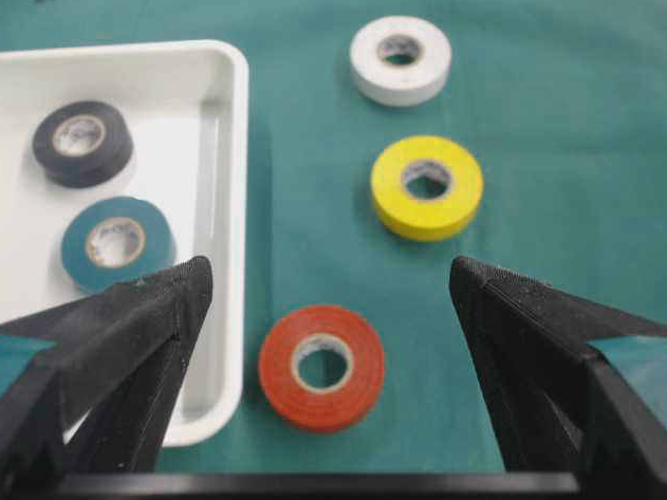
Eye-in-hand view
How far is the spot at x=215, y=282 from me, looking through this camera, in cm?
44.6 cm.
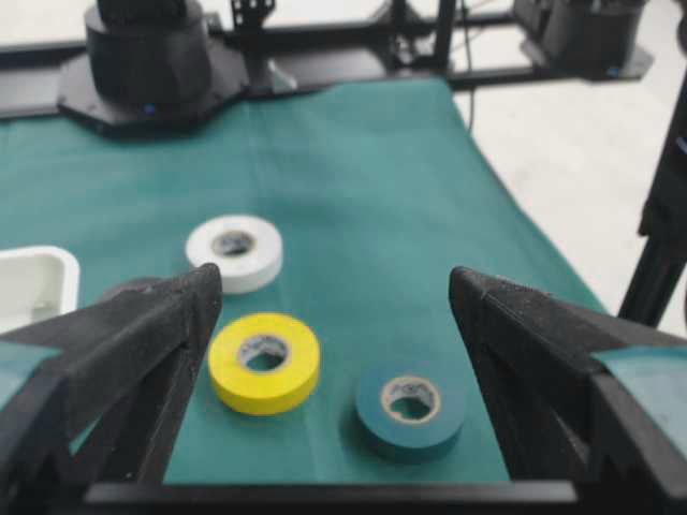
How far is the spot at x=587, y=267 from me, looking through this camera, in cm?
174.3 cm.
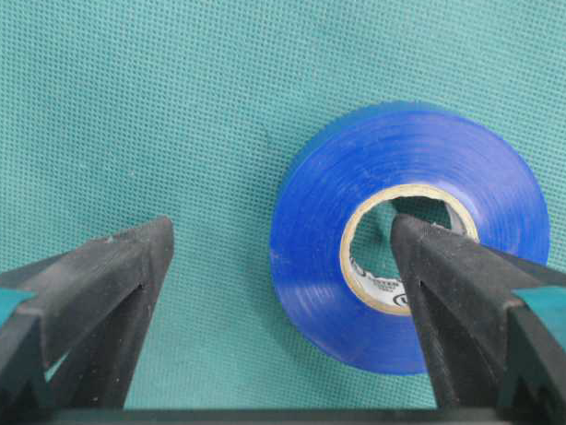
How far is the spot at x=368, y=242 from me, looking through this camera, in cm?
17.1 cm.
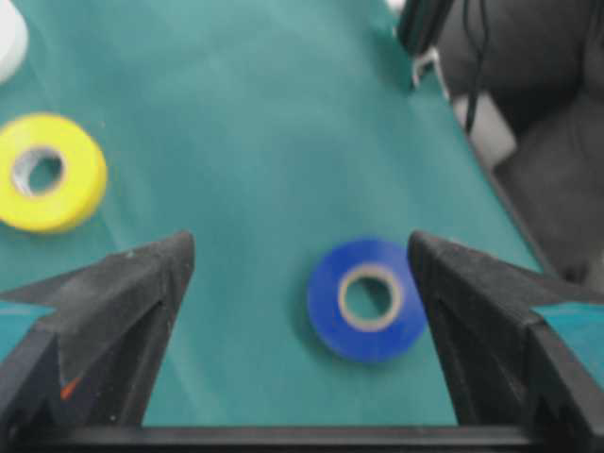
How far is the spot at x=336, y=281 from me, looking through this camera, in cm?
36.4 cm.
